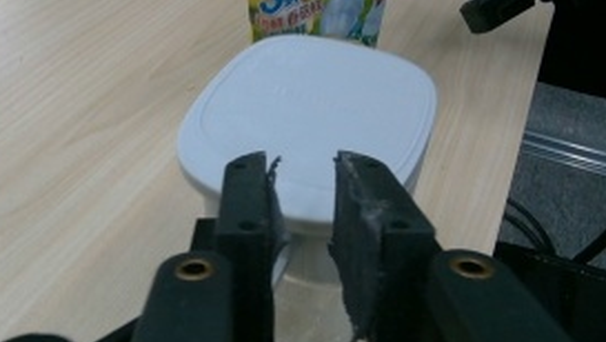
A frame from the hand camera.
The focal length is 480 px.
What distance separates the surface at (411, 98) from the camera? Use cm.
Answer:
16.4 cm.
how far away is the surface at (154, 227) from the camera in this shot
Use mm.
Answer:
260 mm.
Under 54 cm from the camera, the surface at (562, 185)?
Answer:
no
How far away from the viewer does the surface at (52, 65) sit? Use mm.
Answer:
Roughly 362 mm from the viewpoint.
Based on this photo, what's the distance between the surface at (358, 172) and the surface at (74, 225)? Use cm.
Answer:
20.9 cm or so.
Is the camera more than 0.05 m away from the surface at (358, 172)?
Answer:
yes
